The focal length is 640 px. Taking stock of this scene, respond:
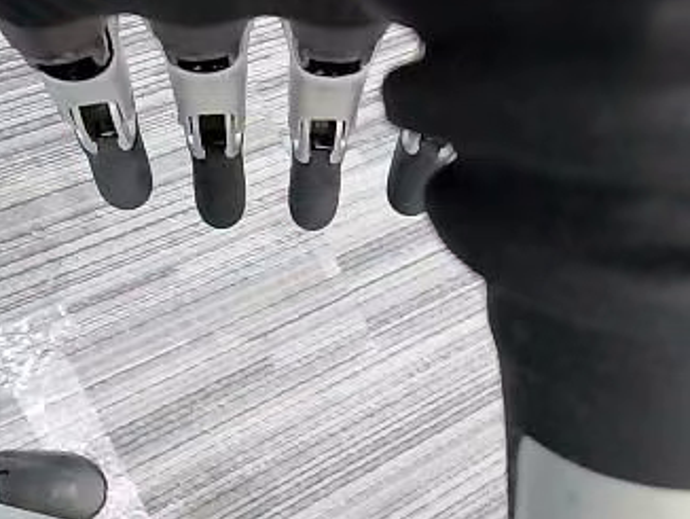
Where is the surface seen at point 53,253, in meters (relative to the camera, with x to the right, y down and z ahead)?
(-0.233, -0.006, 0.503)

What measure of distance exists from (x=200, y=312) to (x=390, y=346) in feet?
0.601

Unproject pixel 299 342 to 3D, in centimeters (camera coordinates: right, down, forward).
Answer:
(-4.1, 7.4, 57.1)

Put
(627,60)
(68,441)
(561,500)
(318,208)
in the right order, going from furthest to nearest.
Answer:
1. (68,441)
2. (318,208)
3. (561,500)
4. (627,60)

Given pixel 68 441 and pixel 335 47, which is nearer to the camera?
pixel 335 47

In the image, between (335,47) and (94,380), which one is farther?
(94,380)

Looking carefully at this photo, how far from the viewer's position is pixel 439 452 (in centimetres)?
60.3

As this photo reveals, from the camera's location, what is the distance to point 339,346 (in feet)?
1.918

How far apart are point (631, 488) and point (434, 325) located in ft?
1.849

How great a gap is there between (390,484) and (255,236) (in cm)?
26.0

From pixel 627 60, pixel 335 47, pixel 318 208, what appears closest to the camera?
pixel 627 60

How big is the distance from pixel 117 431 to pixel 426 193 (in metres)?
0.488

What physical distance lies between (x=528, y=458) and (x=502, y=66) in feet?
0.142

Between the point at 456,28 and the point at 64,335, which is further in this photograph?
the point at 64,335

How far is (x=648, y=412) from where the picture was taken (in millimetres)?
64

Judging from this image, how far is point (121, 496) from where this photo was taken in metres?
0.487

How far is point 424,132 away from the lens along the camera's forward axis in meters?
0.069

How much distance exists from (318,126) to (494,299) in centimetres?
11.5

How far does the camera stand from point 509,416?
0.252ft

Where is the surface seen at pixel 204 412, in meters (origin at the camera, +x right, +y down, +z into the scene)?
(-0.120, 0.129, 0.526)

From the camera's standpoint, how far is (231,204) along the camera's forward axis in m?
0.201

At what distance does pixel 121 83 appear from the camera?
0.147 meters

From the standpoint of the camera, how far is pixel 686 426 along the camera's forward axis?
0.208 ft
